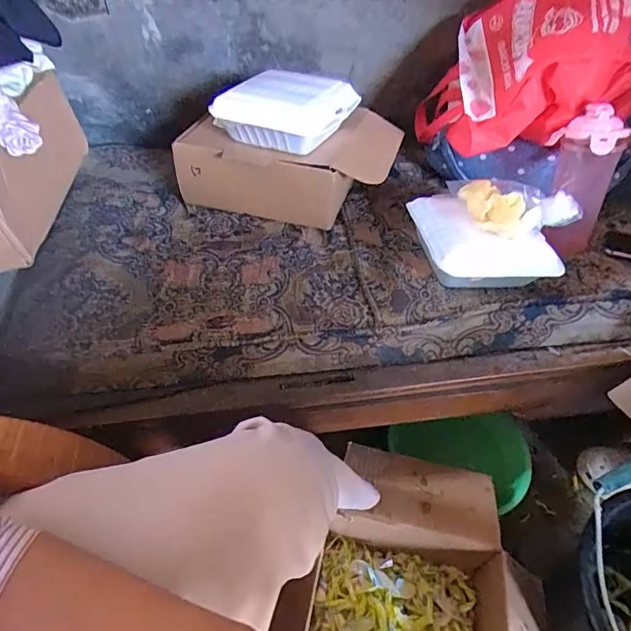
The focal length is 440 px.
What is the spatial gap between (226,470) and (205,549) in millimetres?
57

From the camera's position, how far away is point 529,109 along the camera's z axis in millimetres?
650

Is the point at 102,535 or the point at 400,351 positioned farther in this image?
the point at 400,351

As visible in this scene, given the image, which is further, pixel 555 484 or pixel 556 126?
pixel 555 484

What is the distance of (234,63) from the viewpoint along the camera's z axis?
86.3cm

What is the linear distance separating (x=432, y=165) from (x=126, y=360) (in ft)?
2.147

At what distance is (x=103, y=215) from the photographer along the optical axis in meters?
0.690

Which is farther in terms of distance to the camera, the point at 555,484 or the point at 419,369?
the point at 555,484

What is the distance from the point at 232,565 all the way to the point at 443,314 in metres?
0.397

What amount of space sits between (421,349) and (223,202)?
45.5 cm

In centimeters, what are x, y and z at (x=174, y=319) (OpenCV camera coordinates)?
(-17.9, 0.4, 56.5)

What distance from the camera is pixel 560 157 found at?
657 millimetres

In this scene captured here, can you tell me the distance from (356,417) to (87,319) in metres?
0.367

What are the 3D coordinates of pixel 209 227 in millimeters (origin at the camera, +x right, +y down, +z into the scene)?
(-166, -137, 696)

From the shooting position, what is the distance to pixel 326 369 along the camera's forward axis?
1.896ft

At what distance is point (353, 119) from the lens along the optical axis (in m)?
0.695

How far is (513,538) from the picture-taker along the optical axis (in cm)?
74.3

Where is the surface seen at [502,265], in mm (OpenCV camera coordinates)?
(242, -65, 577)

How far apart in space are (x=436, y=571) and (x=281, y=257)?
51.6 centimetres

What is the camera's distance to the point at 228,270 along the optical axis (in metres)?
0.610

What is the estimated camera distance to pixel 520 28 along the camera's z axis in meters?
0.731

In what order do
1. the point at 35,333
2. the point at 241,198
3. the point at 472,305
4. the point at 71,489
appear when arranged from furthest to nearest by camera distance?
the point at 241,198 → the point at 472,305 → the point at 35,333 → the point at 71,489

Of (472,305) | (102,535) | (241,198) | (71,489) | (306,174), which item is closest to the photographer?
(102,535)
